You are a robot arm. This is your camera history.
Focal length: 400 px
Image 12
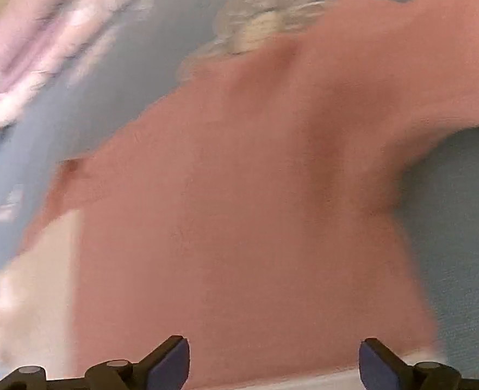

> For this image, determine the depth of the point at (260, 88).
That's 290 millimeters.
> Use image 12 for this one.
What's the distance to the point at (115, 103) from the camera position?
About 491 millimeters.
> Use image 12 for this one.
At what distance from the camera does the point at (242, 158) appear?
Maybe 269 millimeters.
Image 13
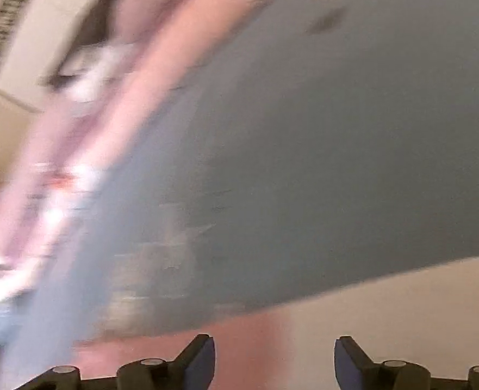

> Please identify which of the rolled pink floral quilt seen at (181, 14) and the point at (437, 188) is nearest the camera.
The closer one is the point at (437, 188).
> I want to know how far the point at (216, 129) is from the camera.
About 433 millimeters.
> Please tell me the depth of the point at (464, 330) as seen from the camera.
It's about 130 millimeters away.
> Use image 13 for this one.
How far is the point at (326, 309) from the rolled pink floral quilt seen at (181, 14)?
Close to 545 millimeters.
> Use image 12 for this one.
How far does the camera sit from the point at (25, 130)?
817 millimeters, roughly.
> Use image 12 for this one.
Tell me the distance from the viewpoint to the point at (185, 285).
It's 253 millimeters away.
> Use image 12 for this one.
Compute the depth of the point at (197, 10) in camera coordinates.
I'd say 476 millimeters.
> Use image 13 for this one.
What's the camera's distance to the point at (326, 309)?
Looks like 193 millimeters.
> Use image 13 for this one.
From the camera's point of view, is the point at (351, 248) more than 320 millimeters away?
No.
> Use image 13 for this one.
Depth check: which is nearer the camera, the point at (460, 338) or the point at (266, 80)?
The point at (460, 338) is the nearer one.
